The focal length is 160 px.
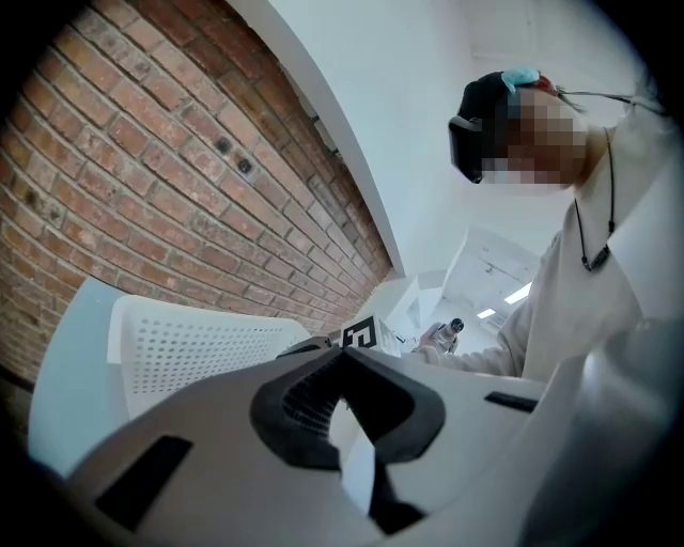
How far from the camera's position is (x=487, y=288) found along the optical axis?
9.153 ft

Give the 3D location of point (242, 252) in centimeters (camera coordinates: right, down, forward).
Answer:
(-27.5, -5.1, 40.8)

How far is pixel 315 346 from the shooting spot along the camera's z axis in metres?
0.252

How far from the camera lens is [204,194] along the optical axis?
28.0 cm

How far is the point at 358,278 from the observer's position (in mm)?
895

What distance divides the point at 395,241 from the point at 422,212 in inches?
9.19

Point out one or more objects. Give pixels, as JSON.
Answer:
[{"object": "basket", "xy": [192, 342]}]

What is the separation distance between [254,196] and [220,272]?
0.229 m

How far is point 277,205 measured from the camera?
41.5 cm

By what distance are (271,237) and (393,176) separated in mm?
432

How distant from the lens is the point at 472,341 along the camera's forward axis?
11.621 ft

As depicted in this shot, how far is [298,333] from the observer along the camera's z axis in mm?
358

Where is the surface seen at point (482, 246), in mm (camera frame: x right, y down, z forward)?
(2258, -396, 2090)

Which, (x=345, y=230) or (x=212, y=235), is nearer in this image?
(x=212, y=235)

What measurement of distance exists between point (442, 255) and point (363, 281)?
580mm

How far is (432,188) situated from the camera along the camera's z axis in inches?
27.41

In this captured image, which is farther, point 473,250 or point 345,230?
point 473,250

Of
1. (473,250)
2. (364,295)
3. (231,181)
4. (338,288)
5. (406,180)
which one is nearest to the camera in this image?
(231,181)
